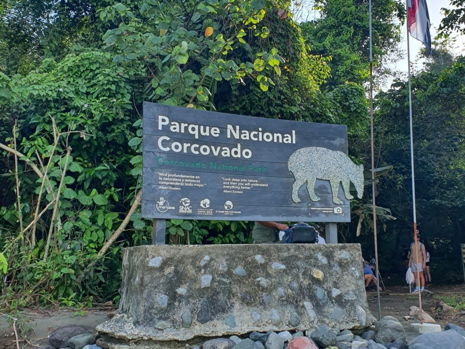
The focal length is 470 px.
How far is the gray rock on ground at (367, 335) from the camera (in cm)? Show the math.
Edges: (360, 336), (375, 336)
Physical size: about 15.6 cm
Size in the image = 375 - 360 = 15 px
Depth = focal length * physical size / size in the image = 470 * 15.6 / 15 = 488.8 cm
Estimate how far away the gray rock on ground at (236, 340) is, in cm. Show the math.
Edges: (233, 345), (242, 340)
Physical size: about 10.1 cm
Size in the image = sqrt((242 - 233)^2 + (345 - 340)^2) = 10 px
Depth = focal length * physical size / size in the image = 470 * 10.1 / 10 = 474.7 cm
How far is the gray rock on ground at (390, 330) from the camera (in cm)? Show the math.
Edges: (374, 330), (404, 330)
Physical size: about 32.1 cm
Size in the image = 404 - 374 = 30 px
Depth = focal length * physical size / size in the image = 470 * 32.1 / 30 = 502.9 cm
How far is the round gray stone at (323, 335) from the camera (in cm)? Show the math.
Edges: (310, 336), (336, 336)
Physical size: about 25.9 cm
Size in the image = 336 - 310 = 26 px
Depth = focal length * physical size / size in the image = 470 * 25.9 / 26 = 468.2 cm
